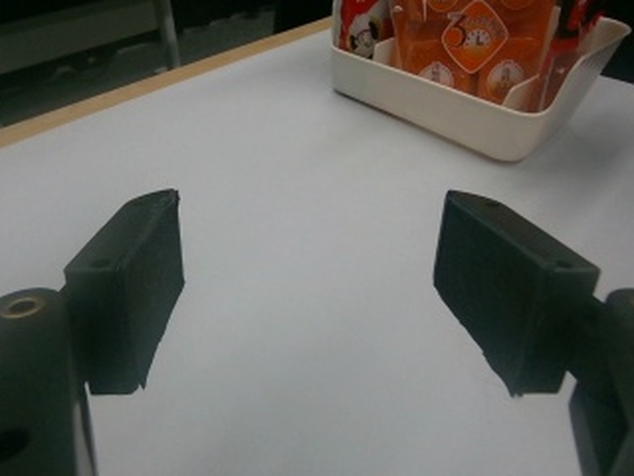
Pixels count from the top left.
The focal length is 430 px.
Seen from the camera, the tray near (458, 110) lies further off than the surface at (147, 280) by about 29.6 cm.
The surface at (573, 48) lies at roughly 33.8 cm from the camera.
The estimated depth of the surface at (496, 161) from the camera is 39.3 cm.
Seen from the camera, the surface at (609, 385) lies at a depth of 6.7 cm.
